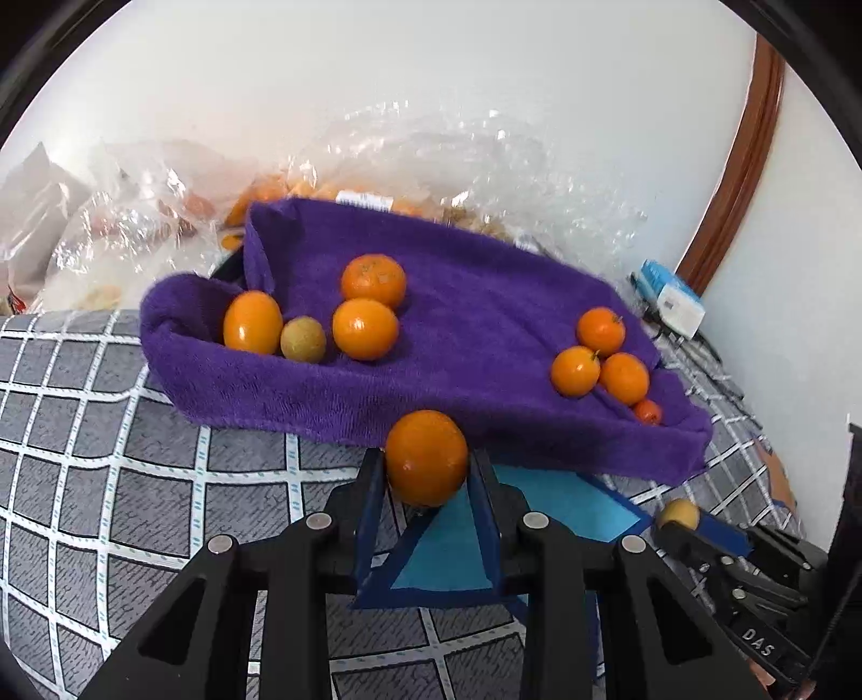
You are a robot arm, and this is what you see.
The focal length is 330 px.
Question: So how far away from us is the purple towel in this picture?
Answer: Maybe 24.9 cm.

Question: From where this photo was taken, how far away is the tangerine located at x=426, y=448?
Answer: The tangerine located at x=426, y=448 sits about 11.1 cm away.

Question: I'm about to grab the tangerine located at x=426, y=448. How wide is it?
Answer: My estimate is 2.9 cm.

